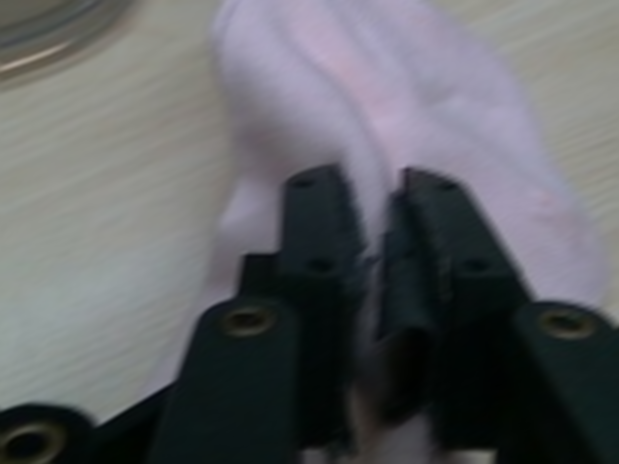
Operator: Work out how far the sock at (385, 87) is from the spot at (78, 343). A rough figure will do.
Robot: 0.08 m
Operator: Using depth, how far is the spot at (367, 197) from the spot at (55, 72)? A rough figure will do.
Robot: 0.11 m
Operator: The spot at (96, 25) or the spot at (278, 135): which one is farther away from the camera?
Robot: the spot at (96, 25)
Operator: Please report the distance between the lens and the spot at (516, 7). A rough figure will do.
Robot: 0.19 m
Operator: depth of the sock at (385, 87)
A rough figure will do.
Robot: 0.13 m
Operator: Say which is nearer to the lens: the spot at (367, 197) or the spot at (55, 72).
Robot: the spot at (367, 197)
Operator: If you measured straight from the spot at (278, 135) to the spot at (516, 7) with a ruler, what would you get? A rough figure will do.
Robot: 0.11 m
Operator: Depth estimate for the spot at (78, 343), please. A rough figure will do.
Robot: 0.14 m
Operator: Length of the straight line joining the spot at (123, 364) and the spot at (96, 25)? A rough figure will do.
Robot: 0.09 m
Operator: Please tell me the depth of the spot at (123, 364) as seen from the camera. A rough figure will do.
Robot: 0.13 m
